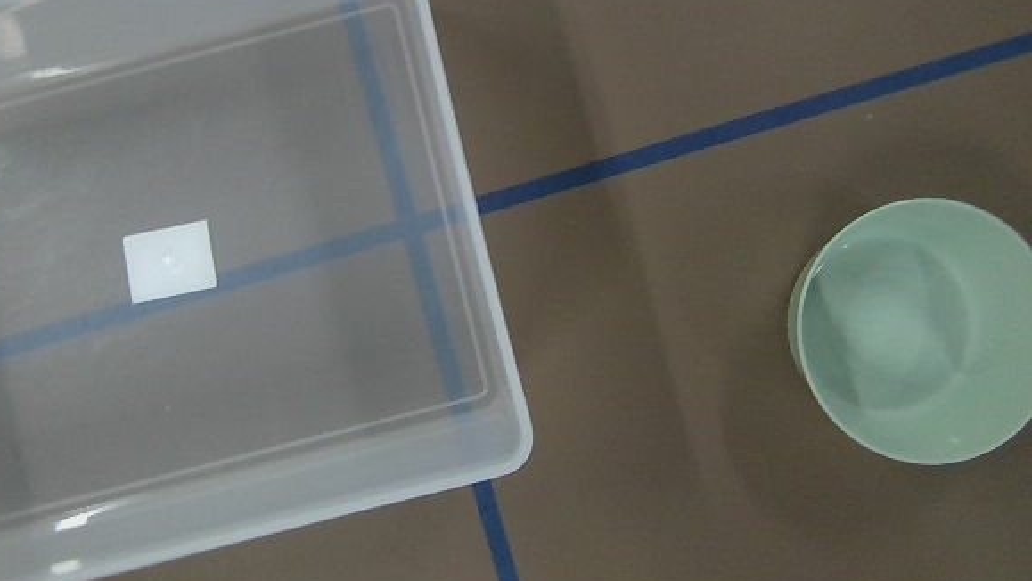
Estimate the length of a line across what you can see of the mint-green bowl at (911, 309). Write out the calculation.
Real size ~ 12.5 cm
Edge pixels: (909, 200), (909, 462)
Size in the image = 462 - 200 = 262 px
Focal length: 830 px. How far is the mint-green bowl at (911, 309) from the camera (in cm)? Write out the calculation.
Depth = focal length * real size / size in the image = 830 * 12.5 / 262 = 39.6 cm
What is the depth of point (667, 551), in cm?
41.5
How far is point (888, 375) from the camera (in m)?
0.42
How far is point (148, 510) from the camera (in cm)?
40.2
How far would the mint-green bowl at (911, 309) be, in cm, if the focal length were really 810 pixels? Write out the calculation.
Depth = focal length * real size / size in the image = 810 * 12.5 / 262 = 38.6 cm
